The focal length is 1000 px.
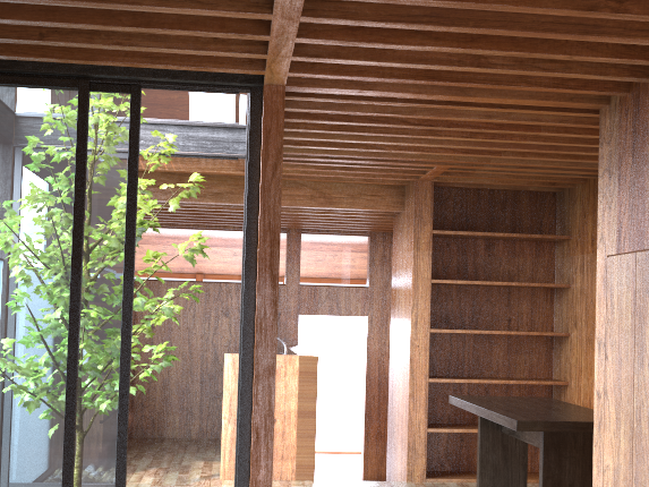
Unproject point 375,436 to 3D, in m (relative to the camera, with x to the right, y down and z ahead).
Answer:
(0.51, 1.94, 10.03)

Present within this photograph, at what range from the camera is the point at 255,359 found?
4.59 meters

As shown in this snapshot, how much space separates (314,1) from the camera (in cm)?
362

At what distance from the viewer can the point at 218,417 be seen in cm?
991

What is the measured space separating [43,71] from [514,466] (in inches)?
158

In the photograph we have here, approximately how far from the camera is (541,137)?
5.89 m

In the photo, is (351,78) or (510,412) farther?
(510,412)

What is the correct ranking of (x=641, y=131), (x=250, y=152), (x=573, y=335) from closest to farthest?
(x=641, y=131)
(x=250, y=152)
(x=573, y=335)

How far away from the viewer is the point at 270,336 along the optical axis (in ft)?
15.1

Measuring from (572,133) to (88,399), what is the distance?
2.98 m

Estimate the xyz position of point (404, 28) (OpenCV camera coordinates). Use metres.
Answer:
(0.31, -0.83, 3.93)

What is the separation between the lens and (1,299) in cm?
454

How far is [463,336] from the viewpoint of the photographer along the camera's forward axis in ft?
26.4

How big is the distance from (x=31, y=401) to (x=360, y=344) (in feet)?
26.2

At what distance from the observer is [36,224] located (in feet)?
15.0

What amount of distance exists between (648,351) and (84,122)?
2695mm

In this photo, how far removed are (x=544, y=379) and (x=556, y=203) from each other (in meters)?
1.46

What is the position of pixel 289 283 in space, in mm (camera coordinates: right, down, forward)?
(-349, 404, 10056)

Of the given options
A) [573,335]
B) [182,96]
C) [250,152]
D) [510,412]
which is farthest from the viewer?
[573,335]

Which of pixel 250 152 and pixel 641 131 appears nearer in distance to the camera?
pixel 641 131

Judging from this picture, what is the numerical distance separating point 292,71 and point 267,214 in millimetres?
662

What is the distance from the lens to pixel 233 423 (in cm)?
746

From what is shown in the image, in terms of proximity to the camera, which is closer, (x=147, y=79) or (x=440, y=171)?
(x=147, y=79)
